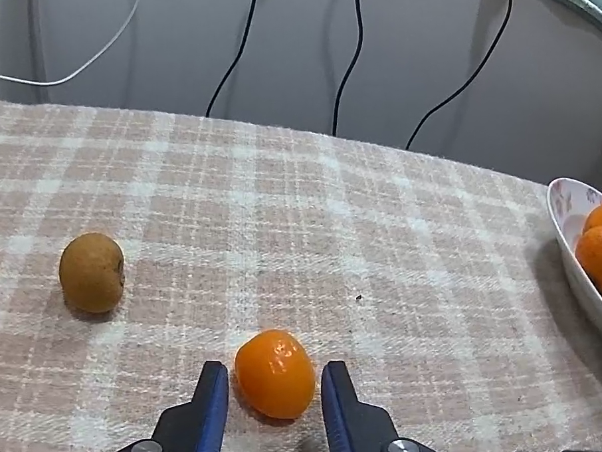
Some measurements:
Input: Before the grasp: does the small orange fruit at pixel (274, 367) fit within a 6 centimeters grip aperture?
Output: Yes.
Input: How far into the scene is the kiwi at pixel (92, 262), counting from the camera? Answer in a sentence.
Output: The kiwi at pixel (92, 262) has a depth from the camera of 13 centimeters.
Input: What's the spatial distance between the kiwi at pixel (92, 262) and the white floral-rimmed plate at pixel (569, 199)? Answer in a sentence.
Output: The vector from the kiwi at pixel (92, 262) to the white floral-rimmed plate at pixel (569, 199) has a length of 30 centimeters.
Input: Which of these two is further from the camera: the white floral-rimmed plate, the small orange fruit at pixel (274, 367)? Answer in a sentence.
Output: Checking the white floral-rimmed plate against the small orange fruit at pixel (274, 367), the farther from the camera turns out to be the white floral-rimmed plate.
